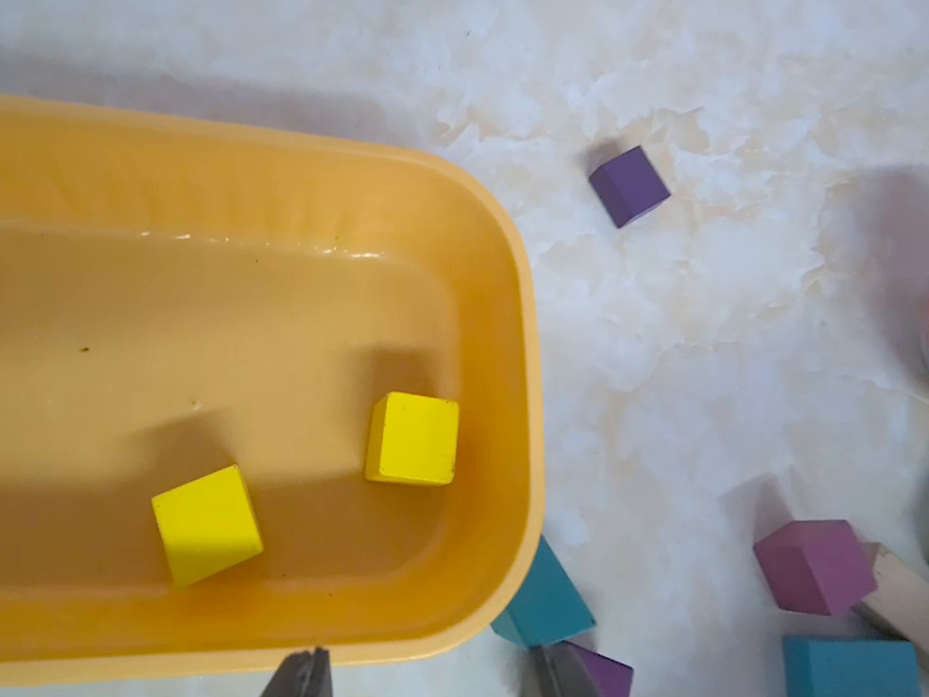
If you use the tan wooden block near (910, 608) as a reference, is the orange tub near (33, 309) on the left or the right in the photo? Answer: Left.
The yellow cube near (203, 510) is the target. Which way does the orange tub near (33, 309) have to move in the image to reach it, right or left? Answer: Right.
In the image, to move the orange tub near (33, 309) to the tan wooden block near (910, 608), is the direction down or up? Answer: Down.
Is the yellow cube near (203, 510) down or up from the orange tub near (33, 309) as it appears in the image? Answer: Down.
